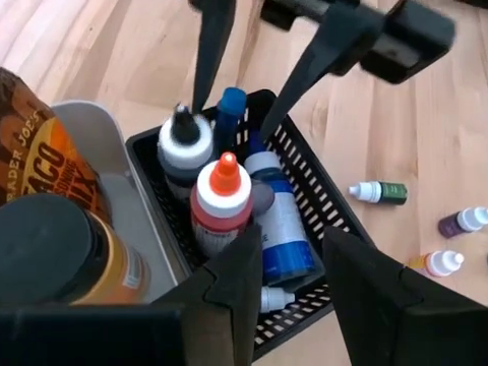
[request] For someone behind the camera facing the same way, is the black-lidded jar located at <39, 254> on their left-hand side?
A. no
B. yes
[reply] B
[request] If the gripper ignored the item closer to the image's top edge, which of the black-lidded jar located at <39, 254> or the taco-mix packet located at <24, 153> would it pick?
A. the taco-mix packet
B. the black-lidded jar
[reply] B
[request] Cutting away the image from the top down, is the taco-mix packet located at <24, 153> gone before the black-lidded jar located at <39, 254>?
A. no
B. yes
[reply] B
